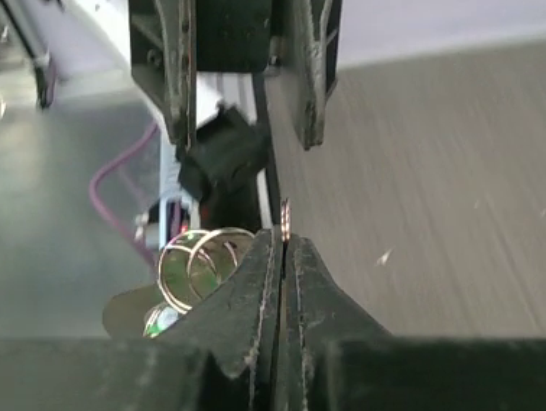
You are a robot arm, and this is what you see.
> Depth to the surface at column 486, row 352, please. Answer in millimeters.
roughly 34 mm
> depth from camera for the surface at column 7, row 183
Answer in millimeters.
roughly 720 mm
> Could you estimate how far the surface at column 357, row 225 is from the camera (millimeters)?
roughly 625 mm
> How far away from the viewer does the surface at column 386, row 49 sit (millimeters)?
roughly 828 mm
> Tell me the distance from the viewpoint to the surface at column 211, row 223. Answer in millimeters.
roughly 603 mm
